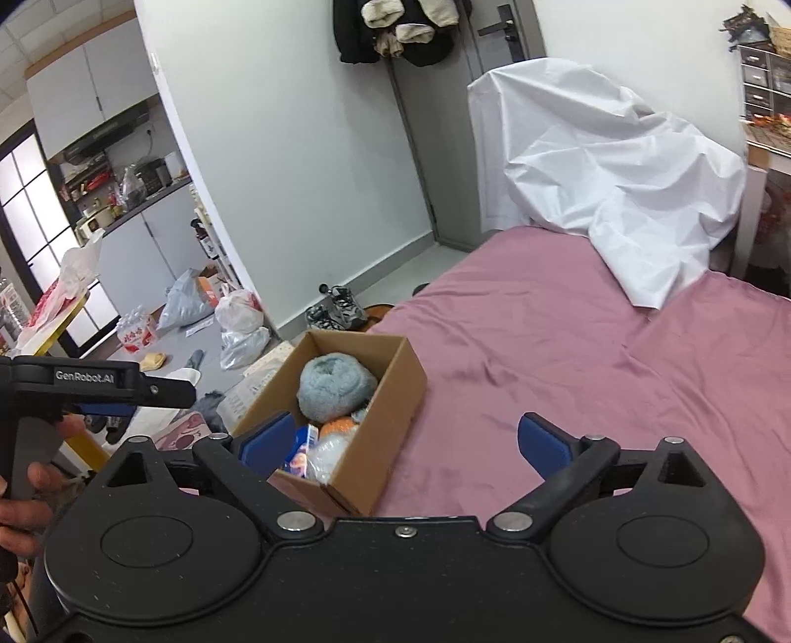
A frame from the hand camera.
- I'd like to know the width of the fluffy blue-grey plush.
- approx. 9.3cm
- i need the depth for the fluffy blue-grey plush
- approx. 42.0cm
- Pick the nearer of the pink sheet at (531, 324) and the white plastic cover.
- the pink sheet
